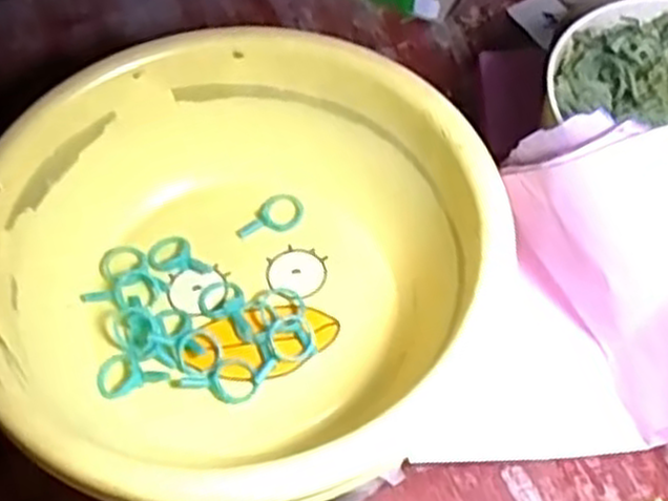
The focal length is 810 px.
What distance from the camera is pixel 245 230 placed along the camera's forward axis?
0.419 meters

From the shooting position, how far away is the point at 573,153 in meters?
0.303

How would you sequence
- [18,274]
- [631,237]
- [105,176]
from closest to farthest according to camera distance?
[631,237]
[18,274]
[105,176]

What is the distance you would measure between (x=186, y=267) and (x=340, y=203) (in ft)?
0.281

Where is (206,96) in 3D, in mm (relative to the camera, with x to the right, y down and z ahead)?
(-67, -80, 409)

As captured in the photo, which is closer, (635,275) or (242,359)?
(635,275)

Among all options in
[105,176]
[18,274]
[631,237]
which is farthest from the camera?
[105,176]

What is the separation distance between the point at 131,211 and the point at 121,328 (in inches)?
2.50

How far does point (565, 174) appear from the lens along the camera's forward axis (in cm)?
31.2

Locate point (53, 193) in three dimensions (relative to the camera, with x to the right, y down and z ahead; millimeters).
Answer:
(-137, -28, 380)

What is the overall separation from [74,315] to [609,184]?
0.813ft

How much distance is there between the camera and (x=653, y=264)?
322mm

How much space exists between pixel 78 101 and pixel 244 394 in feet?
0.523

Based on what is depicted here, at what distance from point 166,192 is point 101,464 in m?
0.176

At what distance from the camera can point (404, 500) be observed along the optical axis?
0.363 metres

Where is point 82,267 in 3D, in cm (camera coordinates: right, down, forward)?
(-12.7, 0.8, 39.8)

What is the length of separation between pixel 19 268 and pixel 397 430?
187mm

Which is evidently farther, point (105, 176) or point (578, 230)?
point (105, 176)

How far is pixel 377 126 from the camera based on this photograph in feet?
1.307

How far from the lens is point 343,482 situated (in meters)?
0.283

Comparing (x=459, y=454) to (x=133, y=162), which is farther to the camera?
(x=133, y=162)

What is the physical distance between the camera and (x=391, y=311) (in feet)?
1.276

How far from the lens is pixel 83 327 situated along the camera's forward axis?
1.261 feet
